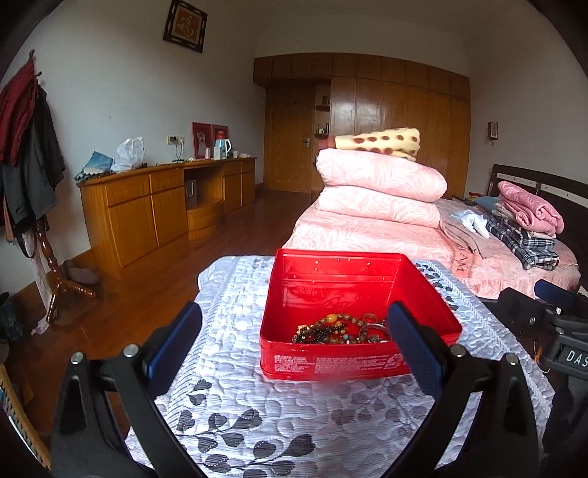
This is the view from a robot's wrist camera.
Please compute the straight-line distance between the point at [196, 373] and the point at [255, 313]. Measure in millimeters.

139 millimeters

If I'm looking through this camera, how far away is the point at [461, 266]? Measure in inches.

30.0 inches

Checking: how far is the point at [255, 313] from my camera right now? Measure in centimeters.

33.5 centimeters

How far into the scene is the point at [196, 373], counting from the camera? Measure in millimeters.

216 millimeters

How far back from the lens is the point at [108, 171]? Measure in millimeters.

1070 millimeters

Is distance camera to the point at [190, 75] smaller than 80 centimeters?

No

